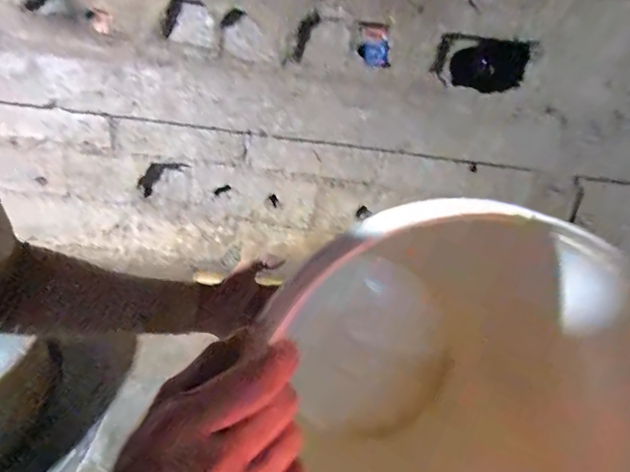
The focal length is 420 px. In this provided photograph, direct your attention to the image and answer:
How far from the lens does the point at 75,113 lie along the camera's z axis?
1219mm

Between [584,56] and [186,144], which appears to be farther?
[186,144]

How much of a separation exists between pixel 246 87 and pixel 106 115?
1.399 feet

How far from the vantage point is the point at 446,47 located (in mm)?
1106

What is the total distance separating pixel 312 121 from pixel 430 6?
42.4cm

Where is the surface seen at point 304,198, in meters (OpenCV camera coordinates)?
(-0.034, -0.117, 1.291)

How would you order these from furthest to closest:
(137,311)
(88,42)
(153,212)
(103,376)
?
(153,212) → (88,42) → (103,376) → (137,311)

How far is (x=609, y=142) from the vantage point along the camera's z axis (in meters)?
1.095

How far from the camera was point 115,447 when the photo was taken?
2.670 ft

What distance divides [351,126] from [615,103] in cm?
66.6

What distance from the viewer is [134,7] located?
3.719 feet

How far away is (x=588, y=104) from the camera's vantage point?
106.6 cm

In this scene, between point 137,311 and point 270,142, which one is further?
point 270,142

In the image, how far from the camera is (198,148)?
1245mm

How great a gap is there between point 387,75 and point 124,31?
0.730m

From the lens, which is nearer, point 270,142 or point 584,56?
point 584,56

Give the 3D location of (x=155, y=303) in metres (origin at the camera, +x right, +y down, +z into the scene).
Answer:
(-0.184, 0.078, 0.481)

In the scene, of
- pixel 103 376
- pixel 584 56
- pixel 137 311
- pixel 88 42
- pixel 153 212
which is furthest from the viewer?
pixel 153 212

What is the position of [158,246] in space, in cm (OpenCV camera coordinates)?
(-52.5, 3.5, 139.6)

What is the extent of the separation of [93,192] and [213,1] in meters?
0.689

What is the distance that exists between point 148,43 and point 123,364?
85.9 centimetres

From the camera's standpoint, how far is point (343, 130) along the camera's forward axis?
1184mm

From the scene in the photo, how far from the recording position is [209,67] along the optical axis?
117.0cm
